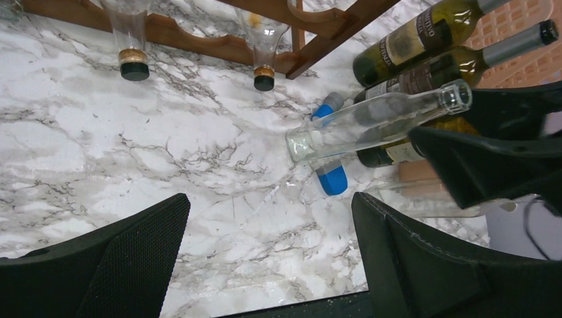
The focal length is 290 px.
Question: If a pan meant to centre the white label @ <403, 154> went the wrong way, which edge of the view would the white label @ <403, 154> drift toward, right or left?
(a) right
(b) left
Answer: a

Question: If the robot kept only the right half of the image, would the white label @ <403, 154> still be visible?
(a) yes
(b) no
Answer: a

